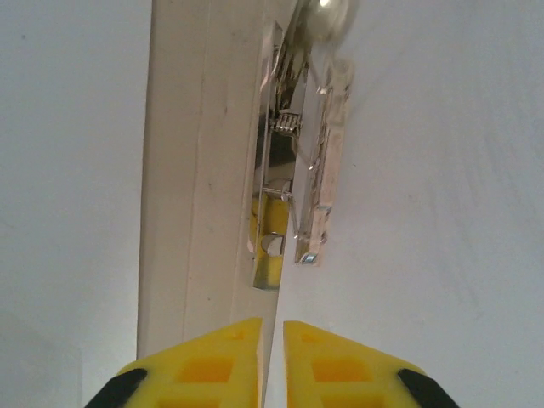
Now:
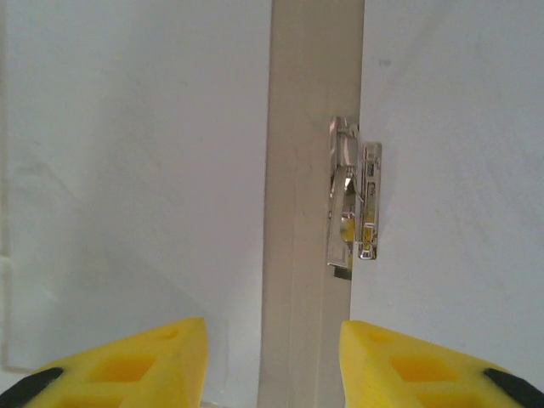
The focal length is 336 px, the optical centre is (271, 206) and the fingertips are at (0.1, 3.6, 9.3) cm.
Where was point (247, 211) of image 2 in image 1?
[113, 176]
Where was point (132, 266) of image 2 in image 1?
out of view
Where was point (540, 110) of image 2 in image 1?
out of view
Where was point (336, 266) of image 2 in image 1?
[257, 272]
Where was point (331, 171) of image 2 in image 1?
[260, 118]
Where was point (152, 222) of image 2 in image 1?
out of view
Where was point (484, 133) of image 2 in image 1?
[490, 82]
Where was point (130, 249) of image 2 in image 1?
out of view
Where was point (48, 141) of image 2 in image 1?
out of view
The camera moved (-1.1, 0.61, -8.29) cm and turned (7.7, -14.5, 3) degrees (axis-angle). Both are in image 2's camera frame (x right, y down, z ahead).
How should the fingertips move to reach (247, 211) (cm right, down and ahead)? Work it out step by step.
Match in image 1: (113, 176)
Lens distortion: small
Without the rotation = (113, 176) rotated by (-7.7, 14.5, -3) degrees = (208, 228)
Disparity in x = 208 - 247 = -39 px
Pixels from centre = 208 - 271 = -63 px
Depth = (focal length * move right - pixels from centre * move ahead) / disparity = (336 * (-1.1) - (-63) * (-8.29)) / (-39) = (-369.6 - 522.27) / (-39) = -891.87 / (-39) = 22.9 cm
Right of the camera = (x - centre x) * depth / focal length = (247 - 271) * 22.9 / 336 = -1.6 cm
Down from the camera = (y - centre y) * depth / focal length = (211 - 206) * 22.9 / 336 = 0.3 cm
Offset = (right, down, depth) - fingertips = (-1.6, 0.3, 22.9) - (0.1, 3.6, 9.3) = (-1.7, -3.3, 13.6) cm
Between the fingers? no
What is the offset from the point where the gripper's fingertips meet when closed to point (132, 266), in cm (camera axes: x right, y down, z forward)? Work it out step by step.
Match in image 1: out of view, so can't triangulate
Depth by eye ~ 24.5 cm
Right of the camera ~ -10.3 cm
Down from the camera ~ 4.4 cm
Offset = (right, down, depth) - fingertips = (-10.3, 4.4, 24.5) - (0.1, 3.6, 9.3) = (-10.4, 0.8, 15.2) cm
Between the fingers? no
